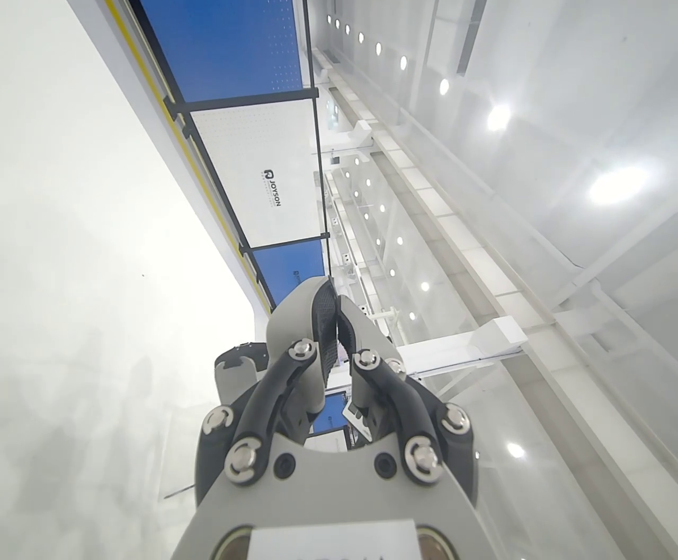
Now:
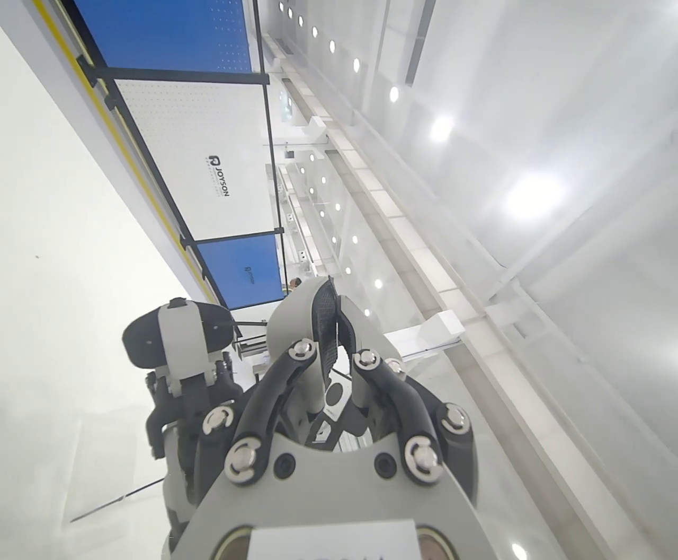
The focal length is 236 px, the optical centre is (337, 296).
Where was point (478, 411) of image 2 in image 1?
[544, 433]
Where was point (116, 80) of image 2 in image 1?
[191, 112]
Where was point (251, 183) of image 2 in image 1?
[301, 192]
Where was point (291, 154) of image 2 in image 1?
[337, 159]
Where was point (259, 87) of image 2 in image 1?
[309, 100]
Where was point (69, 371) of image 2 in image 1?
[164, 370]
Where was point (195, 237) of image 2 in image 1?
[251, 245]
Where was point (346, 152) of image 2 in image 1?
[392, 152]
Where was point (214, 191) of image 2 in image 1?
[268, 202]
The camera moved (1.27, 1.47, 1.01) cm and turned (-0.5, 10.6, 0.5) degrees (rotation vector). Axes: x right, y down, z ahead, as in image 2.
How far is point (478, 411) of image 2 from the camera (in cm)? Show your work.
Match in image 1: (544, 433)
Lens distortion: small
With the camera's turn undone = (544, 433) rotated by (0.5, -10.6, -0.5) degrees = (477, 412)
Parallax in x = 477 − 478 = -1 px, too small to triangulate
Depth ≈ 388.7 cm
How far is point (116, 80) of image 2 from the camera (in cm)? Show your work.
Match in image 1: (191, 112)
Lens distortion: small
With the camera's turn undone = (191, 112) rotated by (0.5, -10.6, -0.5) degrees = (118, 82)
Parallax in x = 118 − 116 = 2 px, too small to triangulate
Depth ≈ 153.8 cm
